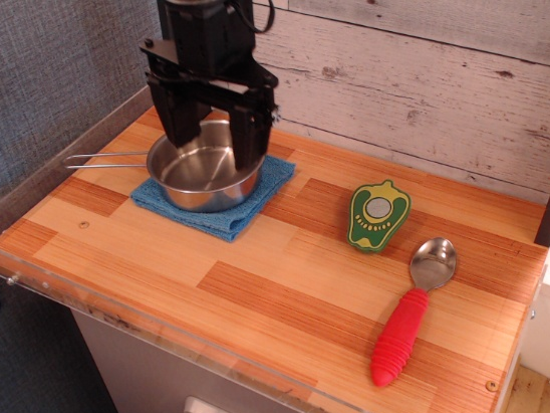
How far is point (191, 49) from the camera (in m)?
0.357
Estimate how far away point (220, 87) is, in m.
0.386
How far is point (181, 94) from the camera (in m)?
0.397
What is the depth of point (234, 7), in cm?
35.4
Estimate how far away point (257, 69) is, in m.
0.365
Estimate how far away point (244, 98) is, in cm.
36.6
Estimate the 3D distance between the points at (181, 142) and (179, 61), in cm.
6.7
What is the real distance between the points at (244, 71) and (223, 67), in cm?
1.3
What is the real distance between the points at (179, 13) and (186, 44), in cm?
1.8
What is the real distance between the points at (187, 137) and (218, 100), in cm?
5.5
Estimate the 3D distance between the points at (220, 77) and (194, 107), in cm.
6.6
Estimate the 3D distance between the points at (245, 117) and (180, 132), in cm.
7.4
